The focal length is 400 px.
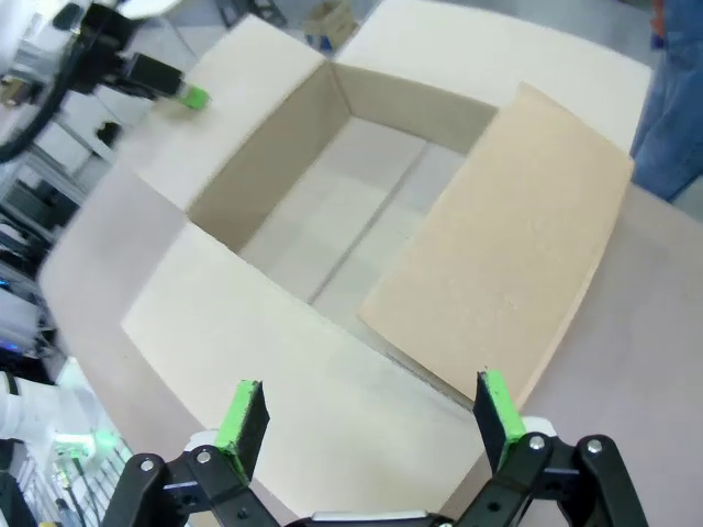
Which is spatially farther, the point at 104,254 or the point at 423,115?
the point at 104,254

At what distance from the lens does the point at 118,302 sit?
19.86 inches

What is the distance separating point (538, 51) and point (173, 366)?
463 millimetres

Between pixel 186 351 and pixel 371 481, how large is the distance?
19.5 centimetres

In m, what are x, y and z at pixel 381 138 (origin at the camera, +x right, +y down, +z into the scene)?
(0.036, -0.166, 0.475)

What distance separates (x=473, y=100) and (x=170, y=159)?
319mm

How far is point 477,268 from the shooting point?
0.812 feet

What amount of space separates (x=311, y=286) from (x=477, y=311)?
0.705ft

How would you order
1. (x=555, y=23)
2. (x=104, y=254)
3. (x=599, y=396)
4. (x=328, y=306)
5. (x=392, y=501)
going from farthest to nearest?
(x=555, y=23)
(x=104, y=254)
(x=328, y=306)
(x=599, y=396)
(x=392, y=501)

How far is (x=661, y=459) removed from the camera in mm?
251

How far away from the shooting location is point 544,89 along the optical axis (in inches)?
12.31

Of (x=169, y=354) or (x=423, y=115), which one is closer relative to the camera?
(x=169, y=354)

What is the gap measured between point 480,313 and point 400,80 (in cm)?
27.4

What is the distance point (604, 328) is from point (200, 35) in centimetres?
322.6

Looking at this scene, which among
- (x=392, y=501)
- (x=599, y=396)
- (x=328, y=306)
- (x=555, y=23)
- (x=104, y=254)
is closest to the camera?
(x=392, y=501)

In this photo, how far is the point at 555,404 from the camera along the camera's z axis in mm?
306

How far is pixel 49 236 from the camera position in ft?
5.118

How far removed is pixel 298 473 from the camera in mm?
257

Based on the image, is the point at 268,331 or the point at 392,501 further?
the point at 268,331

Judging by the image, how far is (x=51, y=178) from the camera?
4.786ft

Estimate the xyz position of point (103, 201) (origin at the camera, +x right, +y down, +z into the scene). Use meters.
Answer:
(-0.453, -0.129, 0.618)

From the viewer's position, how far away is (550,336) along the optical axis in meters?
0.232

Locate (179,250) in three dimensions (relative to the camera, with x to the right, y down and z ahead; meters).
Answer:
(-0.173, -0.021, 0.372)
